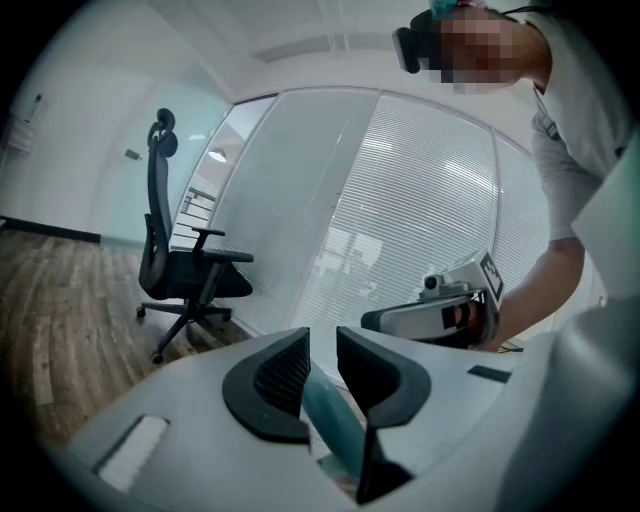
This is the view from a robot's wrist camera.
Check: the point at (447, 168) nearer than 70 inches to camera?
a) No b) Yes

b)

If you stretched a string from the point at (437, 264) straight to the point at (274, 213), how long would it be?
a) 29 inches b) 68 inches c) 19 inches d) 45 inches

d)

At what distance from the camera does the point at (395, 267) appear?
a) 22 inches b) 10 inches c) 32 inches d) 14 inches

c)

